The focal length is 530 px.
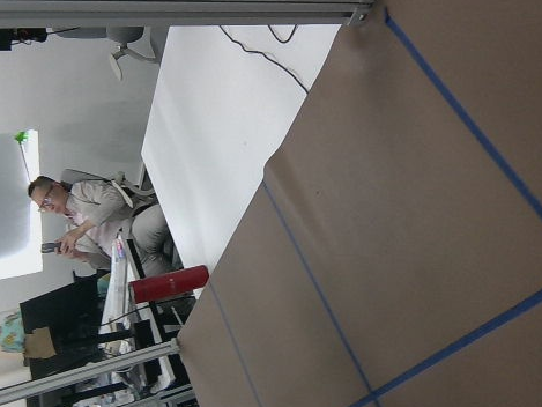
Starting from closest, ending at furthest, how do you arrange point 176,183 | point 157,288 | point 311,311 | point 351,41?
point 351,41 < point 311,311 < point 157,288 < point 176,183

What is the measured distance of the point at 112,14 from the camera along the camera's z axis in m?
0.50

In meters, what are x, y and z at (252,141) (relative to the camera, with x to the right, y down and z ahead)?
(-0.041, -0.138, 1.185)

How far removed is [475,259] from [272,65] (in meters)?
0.62

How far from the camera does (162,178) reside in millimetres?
1737

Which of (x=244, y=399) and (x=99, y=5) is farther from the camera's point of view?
(x=244, y=399)

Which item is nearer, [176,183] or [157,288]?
[157,288]

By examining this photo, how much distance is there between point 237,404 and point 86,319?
1254mm

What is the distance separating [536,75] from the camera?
496 millimetres

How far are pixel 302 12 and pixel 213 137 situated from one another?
2.538 ft

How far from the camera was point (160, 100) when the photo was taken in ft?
5.36

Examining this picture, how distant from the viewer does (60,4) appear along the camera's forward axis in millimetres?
465

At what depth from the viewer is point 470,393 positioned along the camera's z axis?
630 millimetres

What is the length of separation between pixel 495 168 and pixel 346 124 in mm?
232

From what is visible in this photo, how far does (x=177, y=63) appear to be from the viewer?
1.47 meters

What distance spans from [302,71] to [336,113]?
0.26 m

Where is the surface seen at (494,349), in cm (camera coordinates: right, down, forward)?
(24.0, 15.8, 59.2)

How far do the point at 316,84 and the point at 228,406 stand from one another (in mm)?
861

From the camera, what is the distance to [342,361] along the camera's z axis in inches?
33.19

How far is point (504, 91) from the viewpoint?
0.53m

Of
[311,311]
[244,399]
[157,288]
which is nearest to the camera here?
[311,311]

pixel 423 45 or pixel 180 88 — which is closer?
pixel 423 45

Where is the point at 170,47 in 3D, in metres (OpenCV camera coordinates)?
(-0.284, -0.439, 1.489)
